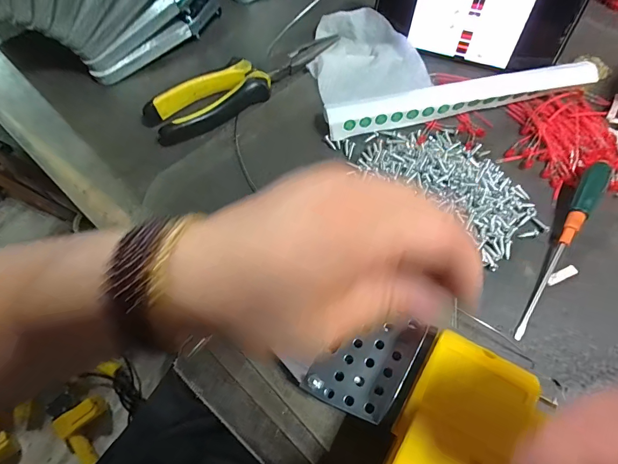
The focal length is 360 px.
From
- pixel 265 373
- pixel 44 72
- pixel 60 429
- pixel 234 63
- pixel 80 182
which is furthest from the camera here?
pixel 60 429

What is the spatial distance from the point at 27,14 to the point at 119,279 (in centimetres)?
27.3

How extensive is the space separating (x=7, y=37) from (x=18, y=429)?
2.945 ft

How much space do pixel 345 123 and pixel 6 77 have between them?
1.061 ft

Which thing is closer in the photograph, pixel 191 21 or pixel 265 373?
pixel 265 373

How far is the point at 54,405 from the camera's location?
0.873 m

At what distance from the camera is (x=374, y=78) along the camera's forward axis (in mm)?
331

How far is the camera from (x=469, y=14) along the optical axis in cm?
31.0

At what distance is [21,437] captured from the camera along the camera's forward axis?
0.859m

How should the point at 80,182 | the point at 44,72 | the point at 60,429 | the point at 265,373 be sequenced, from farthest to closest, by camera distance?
the point at 60,429
the point at 44,72
the point at 80,182
the point at 265,373

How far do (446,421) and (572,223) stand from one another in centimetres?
17.6

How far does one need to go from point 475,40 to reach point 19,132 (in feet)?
1.349

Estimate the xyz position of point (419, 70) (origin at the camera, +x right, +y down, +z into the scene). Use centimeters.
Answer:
(10.2, -14.8, 32.5)

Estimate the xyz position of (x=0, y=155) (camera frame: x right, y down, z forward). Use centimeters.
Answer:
(-82.6, -20.6, 97.9)

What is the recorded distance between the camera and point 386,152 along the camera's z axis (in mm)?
279

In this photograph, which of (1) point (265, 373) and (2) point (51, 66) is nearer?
(1) point (265, 373)

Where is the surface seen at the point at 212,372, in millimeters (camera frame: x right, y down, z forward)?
(-62, 90, 231)

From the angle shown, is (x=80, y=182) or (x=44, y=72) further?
(x=44, y=72)

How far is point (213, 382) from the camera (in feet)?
0.762

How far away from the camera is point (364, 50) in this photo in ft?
1.125

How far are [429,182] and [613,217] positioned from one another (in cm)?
14.0

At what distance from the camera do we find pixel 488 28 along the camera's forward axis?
0.311 metres

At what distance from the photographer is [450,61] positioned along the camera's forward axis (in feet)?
1.099
